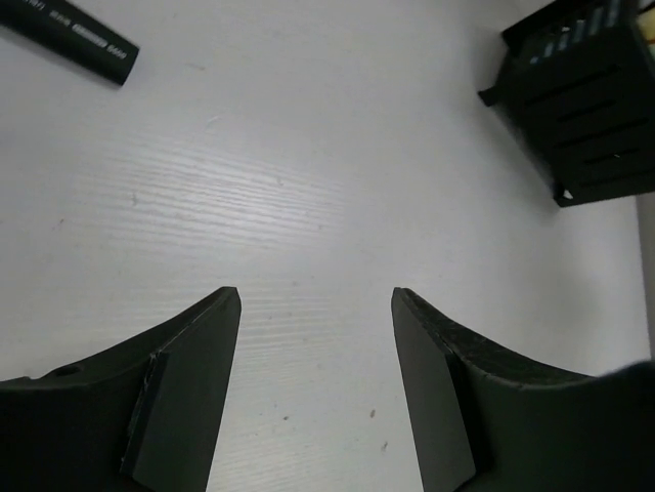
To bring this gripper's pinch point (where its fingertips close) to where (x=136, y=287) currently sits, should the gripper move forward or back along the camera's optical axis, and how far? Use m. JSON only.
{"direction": "forward", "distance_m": 0.052}

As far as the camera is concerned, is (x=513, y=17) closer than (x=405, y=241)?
No

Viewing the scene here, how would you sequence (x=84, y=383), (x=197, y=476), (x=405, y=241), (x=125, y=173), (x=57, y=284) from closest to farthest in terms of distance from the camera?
(x=84, y=383), (x=197, y=476), (x=57, y=284), (x=125, y=173), (x=405, y=241)

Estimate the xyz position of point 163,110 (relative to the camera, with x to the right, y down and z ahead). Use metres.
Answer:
(-0.092, -0.077, 0.218)

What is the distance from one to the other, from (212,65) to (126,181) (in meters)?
0.089

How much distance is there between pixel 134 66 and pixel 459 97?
0.944ft

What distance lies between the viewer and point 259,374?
23.6 cm

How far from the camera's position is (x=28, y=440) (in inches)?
1.98

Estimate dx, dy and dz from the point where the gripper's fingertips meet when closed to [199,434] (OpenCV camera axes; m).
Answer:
(-0.028, 0.031, -0.046)

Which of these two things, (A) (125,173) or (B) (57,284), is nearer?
(B) (57,284)

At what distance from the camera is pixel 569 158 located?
0.415 meters

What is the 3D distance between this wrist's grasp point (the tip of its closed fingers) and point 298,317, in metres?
0.110

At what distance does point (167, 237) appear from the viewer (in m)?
0.213

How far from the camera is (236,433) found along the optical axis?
0.738 ft

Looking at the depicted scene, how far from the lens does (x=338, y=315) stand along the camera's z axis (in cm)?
27.3

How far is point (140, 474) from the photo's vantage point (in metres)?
0.075

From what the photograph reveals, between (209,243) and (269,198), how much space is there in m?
0.049

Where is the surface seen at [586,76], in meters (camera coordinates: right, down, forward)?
(0.221, -0.151, 0.341)

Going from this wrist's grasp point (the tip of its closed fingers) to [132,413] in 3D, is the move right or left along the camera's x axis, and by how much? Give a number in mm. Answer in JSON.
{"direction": "left", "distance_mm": 29}

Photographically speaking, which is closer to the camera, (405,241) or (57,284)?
(57,284)

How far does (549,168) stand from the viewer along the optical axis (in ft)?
1.555

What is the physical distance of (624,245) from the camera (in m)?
0.593

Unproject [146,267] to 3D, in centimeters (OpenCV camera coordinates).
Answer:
(-9.5, 0.8, 20.6)

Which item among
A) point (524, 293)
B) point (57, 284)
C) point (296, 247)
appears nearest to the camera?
point (57, 284)

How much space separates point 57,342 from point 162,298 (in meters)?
0.049

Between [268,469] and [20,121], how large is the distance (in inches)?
8.69

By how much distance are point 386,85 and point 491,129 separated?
0.148 m
